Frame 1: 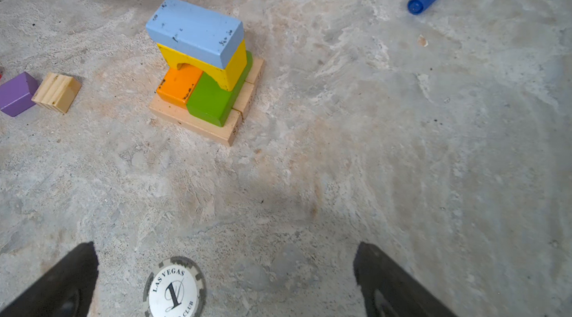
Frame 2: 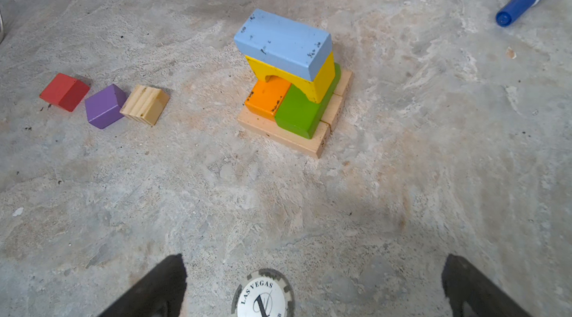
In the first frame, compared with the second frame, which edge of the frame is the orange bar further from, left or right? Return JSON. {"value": "right"}
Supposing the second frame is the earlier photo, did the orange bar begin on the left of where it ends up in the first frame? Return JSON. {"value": "no"}
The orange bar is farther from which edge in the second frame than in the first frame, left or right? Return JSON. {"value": "left"}
